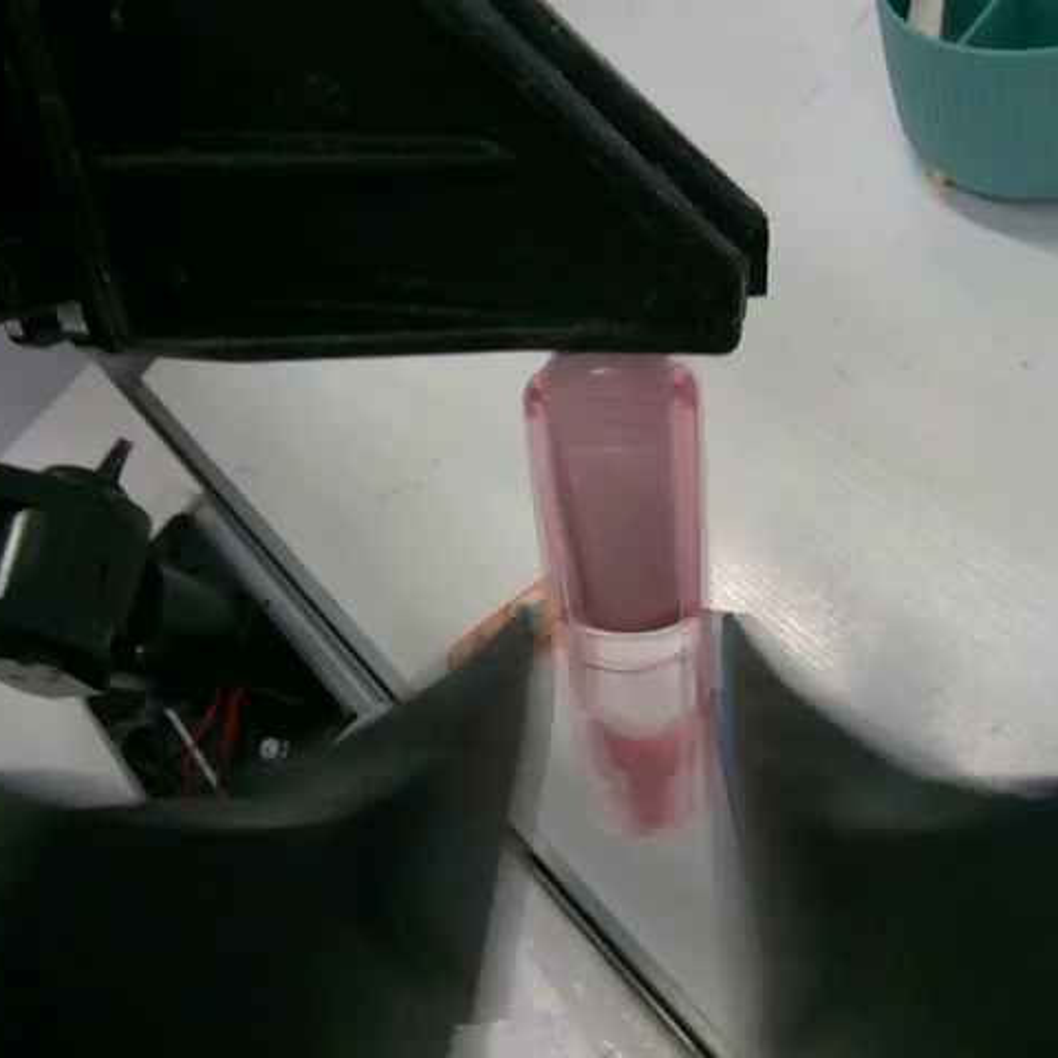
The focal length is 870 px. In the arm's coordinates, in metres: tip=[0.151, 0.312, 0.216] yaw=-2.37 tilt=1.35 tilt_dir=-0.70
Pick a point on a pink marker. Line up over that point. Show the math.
Pink marker: pixel (611, 419)
Spot straight below the gripper: (624, 633)
Offset right in the image ≈ 0.012 m
Offset up in the image ≈ 0.021 m
Image right, in the arm's axes = (cos(yaw), sin(yaw)) = (cos(-2.37), sin(-2.37)) = (-0.717, -0.697)
Image up, in the arm's axes = (-sin(yaw), cos(yaw)) = (0.697, -0.717)
Move = offset right × image right + offset up × image up = 0.012 × (-0.717, -0.697) + 0.021 × (0.697, -0.717) = (0.006, -0.023) m
Goal = tip + move = (0.151, 0.312) + (0.006, -0.023) = (0.157, 0.289) m
Distance to move = √(0.006² + (-0.023)²) = 0.024 m
Already lined up (within 0.02 m)? 0.024 ≥ 0.02, so no
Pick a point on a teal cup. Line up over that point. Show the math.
Teal cup: pixel (1043, 98)
Spot straight below the gripper: (624, 633)
Offset right in the image ≈ 0.107 m
Offset up in the image ≈ 0.236 m
Image right, in the arm's axes = (cos(yaw), sin(yaw)) = (cos(-2.37), sin(-2.37)) = (-0.717, -0.697)
Image up, in the arm's axes = (-sin(yaw), cos(yaw)) = (0.697, -0.717)
Move = offset right × image right + offset up × image up = 0.107 × (-0.717, -0.697) + 0.236 × (0.697, -0.717) = (0.088, -0.244) m
Goal = tip + move = (0.151, 0.312) + (0.088, -0.244) = (0.239, 0.068) m
Distance to move = √(0.088² + (-0.244)²) = 0.259 m
Already lined up (within 0.02 m)? 0.259 ≥ 0.02, so no
